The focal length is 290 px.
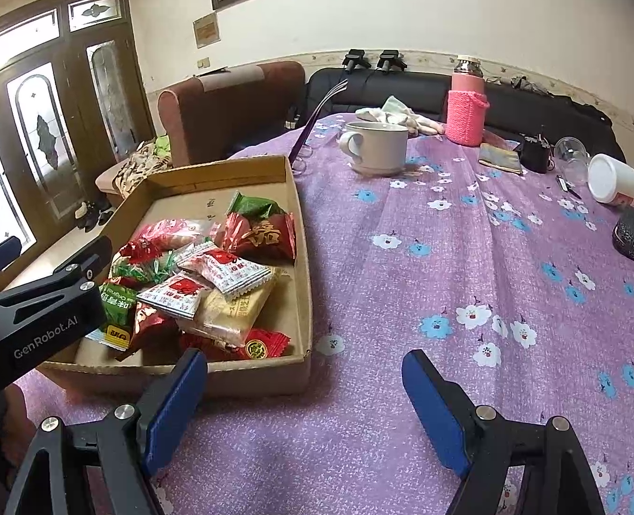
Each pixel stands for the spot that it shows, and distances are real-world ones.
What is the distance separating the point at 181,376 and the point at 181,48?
3.043 m

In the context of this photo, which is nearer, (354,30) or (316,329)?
(316,329)

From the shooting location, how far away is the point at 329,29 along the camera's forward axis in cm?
143.4

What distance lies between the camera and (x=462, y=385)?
14.8 centimetres

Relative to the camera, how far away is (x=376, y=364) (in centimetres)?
16.9

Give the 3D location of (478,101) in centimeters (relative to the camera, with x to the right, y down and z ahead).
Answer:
(30.6, -29.6, 42.7)

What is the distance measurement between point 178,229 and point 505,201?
378 millimetres

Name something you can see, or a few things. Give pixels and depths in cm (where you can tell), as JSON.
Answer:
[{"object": "pink-sleeved bottle", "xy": [466, 109], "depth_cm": 45.0}, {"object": "purple flowered tablecloth", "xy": [473, 277], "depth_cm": 21.7}, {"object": "white jar", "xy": [612, 178]}, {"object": "white mug", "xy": [377, 148], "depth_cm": 34.4}, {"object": "white cloth", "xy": [396, 115], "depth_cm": 55.0}]

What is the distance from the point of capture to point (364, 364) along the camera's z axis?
170 millimetres

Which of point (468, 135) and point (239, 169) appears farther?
point (468, 135)

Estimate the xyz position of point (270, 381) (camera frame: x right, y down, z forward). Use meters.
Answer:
(-0.024, 0.064, 0.140)

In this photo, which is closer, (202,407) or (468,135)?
(202,407)

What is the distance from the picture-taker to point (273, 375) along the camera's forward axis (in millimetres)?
137

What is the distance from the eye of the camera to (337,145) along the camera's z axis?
1.662 feet

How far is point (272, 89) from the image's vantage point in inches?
59.19

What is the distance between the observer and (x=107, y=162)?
2.367 metres

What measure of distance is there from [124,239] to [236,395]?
24.7 cm

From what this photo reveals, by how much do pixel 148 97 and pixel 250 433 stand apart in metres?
3.597
